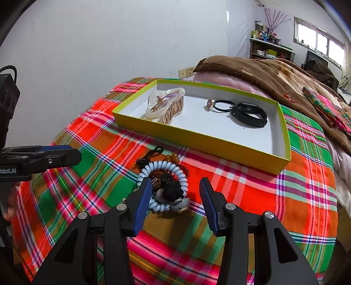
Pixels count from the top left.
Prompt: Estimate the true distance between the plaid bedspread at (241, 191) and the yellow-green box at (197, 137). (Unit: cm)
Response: About 8.2 cm

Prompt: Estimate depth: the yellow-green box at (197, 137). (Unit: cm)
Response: About 15.9 cm

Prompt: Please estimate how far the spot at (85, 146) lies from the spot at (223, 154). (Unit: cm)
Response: About 22.8 cm

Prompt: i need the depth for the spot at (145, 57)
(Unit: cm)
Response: About 82.0 cm

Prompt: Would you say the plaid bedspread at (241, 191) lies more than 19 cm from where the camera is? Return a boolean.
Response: False

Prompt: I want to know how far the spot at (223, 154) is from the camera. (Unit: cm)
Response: About 15.9 cm

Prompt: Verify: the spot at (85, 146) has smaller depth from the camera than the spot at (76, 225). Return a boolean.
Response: False

